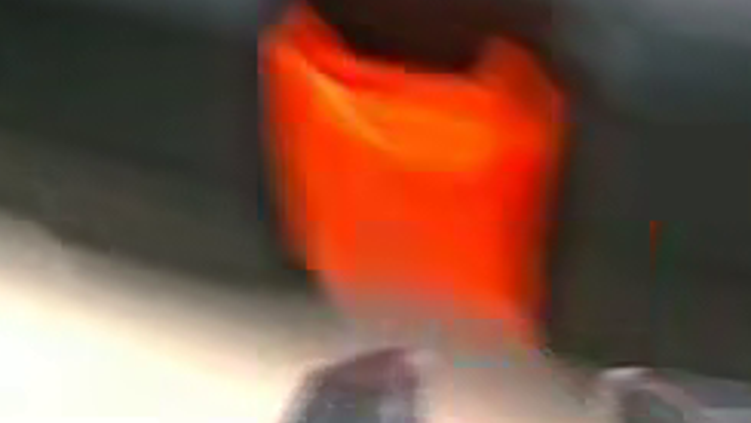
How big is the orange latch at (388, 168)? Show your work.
True size ~ 3.5 cm
Endpoints: (274, 149), (549, 196)
Size in pixels = sqrt((549 - 274)**2 + (196 - 149)**2) = 279 px
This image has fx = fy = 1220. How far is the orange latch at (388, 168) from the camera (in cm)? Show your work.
Depth = focal length * true size / size in pixels = 1220 * 3.5 / 279 = 15.3 cm
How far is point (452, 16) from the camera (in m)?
0.14
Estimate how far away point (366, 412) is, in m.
0.09
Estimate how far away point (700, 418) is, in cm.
8.5
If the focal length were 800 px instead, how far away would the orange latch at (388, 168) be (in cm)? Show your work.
Depth = focal length * true size / size in pixels = 800 * 3.5 / 279 = 10.0 cm
